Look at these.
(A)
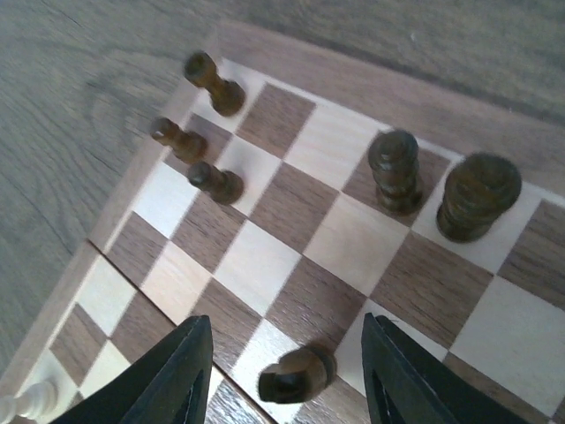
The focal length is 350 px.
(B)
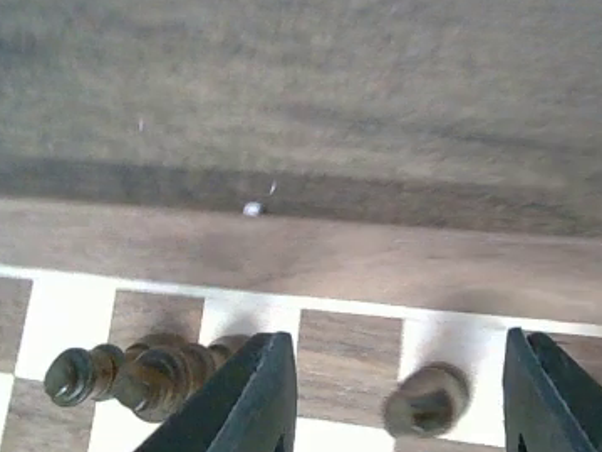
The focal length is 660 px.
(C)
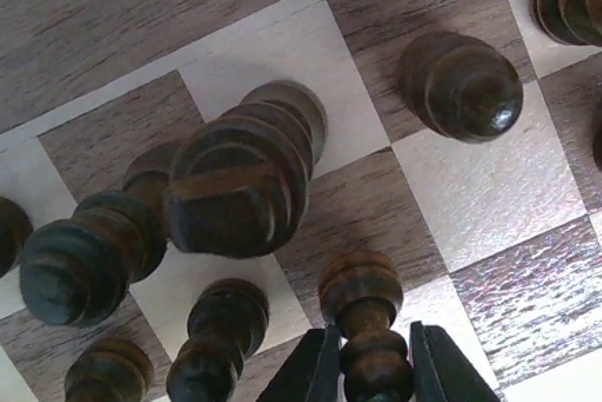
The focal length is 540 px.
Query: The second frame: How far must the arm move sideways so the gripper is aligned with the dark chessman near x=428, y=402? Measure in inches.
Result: Compared with the fingertips, the dark chessman near x=428, y=402 sits off to the side by 0.3 inches right.
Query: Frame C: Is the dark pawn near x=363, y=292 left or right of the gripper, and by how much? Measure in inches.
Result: In the left-right direction, the dark pawn near x=363, y=292 is displaced from the claw by 0.1 inches left.
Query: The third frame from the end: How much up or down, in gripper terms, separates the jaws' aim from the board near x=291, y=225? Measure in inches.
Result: Viewed through the wrist-mounted camera, the board near x=291, y=225 is displaced vertically from the gripper's boresight by 0.2 inches up.
